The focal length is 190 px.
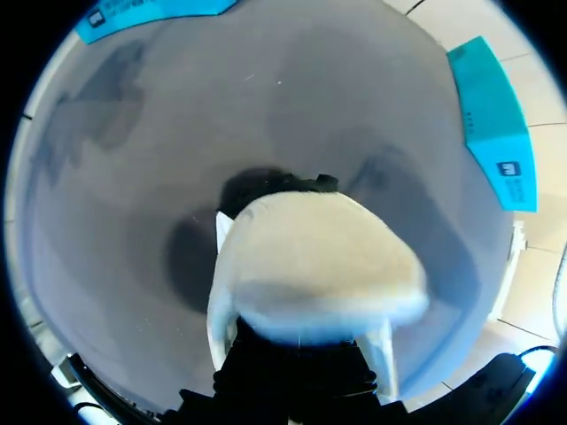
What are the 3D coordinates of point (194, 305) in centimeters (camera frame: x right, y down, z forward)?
(-8.7, 7.5, 13.0)

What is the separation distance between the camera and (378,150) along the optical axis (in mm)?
157

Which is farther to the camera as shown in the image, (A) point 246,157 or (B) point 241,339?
(A) point 246,157

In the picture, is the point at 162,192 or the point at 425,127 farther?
the point at 425,127

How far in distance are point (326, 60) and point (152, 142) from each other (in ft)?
0.594

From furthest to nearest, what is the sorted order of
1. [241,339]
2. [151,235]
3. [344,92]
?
[344,92], [151,235], [241,339]

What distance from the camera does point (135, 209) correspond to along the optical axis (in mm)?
112

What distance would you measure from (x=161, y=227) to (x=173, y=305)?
0.226ft

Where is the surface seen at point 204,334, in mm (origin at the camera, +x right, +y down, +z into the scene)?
(-85, 108, 133)

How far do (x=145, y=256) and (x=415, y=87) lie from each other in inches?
14.28

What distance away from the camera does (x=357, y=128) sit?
0.494ft

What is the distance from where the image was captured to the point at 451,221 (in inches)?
7.73

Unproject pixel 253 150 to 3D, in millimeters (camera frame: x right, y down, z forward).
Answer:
(-32, -51, 133)

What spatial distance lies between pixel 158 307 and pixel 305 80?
0.247 m

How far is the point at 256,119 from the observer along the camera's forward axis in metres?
0.130

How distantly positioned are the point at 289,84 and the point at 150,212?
6.25 inches

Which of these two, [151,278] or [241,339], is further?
[151,278]

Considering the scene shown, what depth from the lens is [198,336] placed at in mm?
132

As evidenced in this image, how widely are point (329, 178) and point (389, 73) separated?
6.80 inches

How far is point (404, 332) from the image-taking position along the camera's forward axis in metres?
0.194

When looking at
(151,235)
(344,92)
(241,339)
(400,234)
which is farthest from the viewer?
(400,234)

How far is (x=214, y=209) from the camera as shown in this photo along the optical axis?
13.0 centimetres

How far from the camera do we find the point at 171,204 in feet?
0.396
